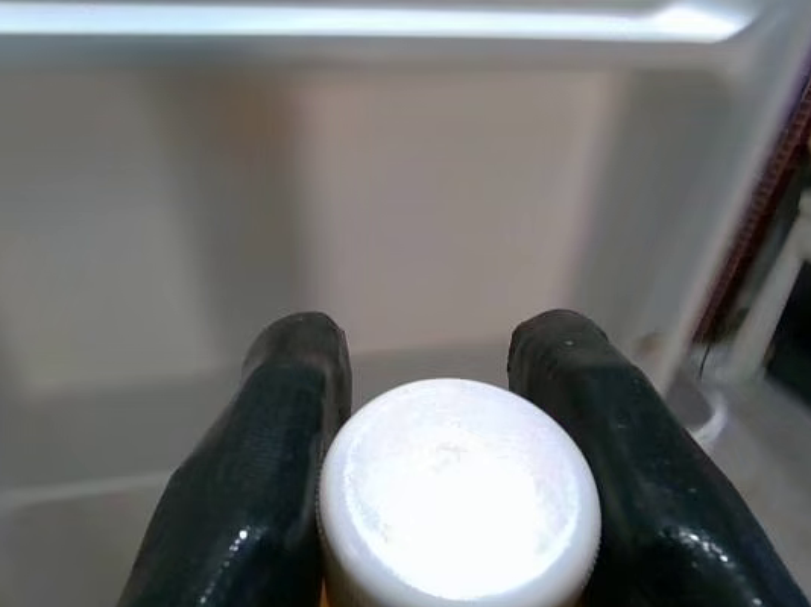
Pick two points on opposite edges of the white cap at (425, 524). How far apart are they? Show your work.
Real span ≈ 2.7 cm
Endpoints: (321, 524), (600, 524)
Apparent span = 600 - 321 = 279 px
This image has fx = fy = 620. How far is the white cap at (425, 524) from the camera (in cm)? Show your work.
Depth = focal length * real span / apparent span = 620 * 2.7 / 279 = 6.0 cm
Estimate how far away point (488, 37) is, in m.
0.21
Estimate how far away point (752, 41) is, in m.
0.23
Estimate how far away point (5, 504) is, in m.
0.29
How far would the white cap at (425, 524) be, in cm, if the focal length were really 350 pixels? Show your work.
Depth = focal length * real span / apparent span = 350 * 2.7 / 279 = 3.4 cm
